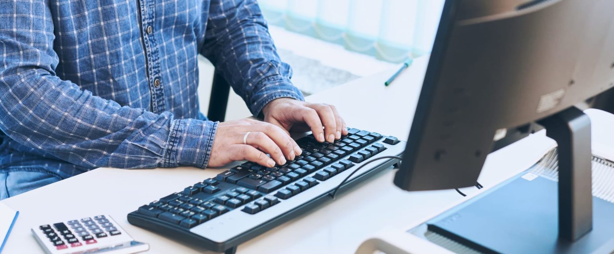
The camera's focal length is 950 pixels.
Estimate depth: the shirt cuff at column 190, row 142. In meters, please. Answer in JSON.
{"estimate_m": 1.5}
